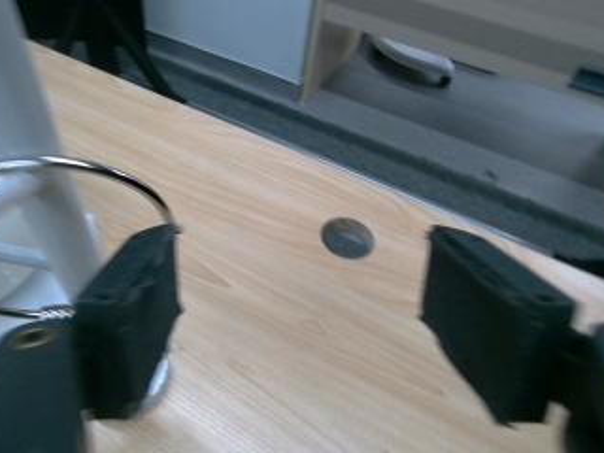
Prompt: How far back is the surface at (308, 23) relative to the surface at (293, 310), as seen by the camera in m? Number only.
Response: 1.052

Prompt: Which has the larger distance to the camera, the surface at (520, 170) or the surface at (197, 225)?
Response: surface at (520, 170)

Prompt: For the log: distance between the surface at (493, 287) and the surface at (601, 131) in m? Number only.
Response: 2.079

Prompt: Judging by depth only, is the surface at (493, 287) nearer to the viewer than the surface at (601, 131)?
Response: yes

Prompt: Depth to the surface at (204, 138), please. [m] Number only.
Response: 0.446

